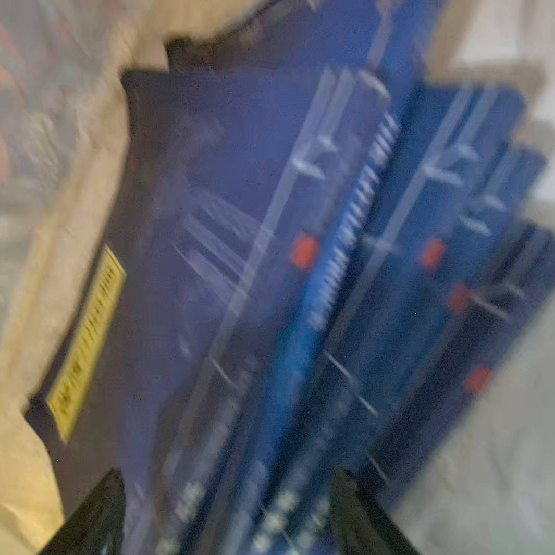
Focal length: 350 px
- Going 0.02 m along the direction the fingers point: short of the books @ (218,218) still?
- yes
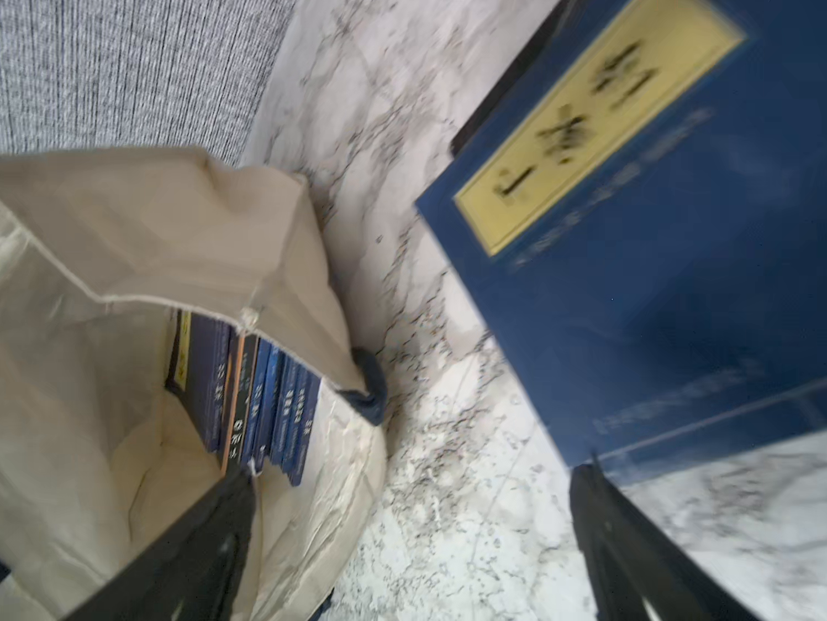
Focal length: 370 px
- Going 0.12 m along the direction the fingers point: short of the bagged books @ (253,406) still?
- yes
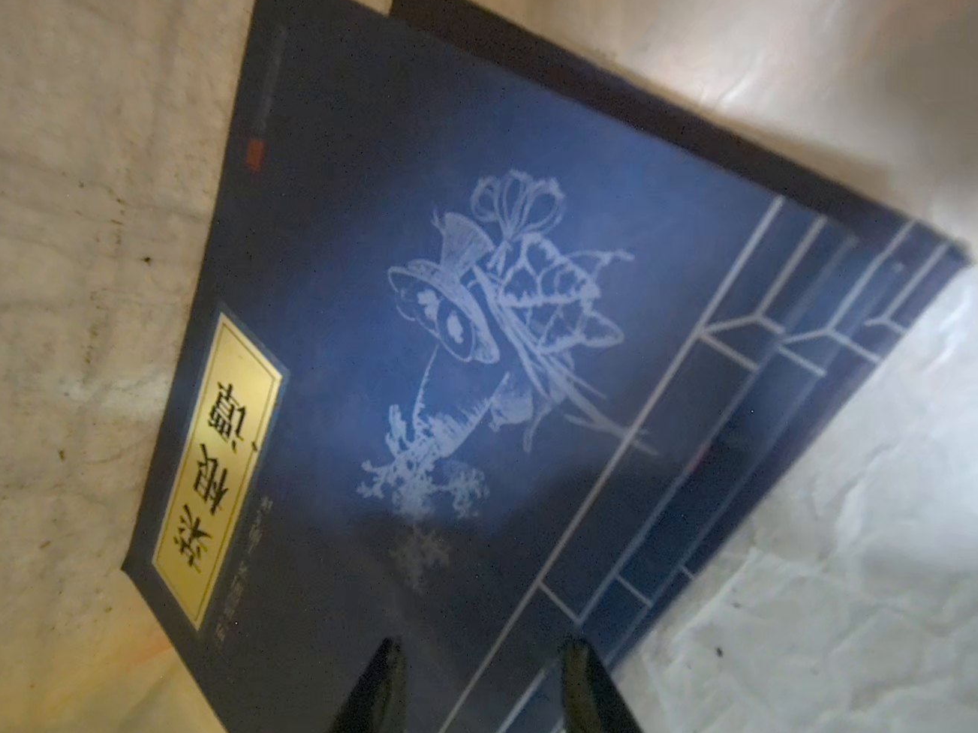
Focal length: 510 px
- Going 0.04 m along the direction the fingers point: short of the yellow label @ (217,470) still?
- yes
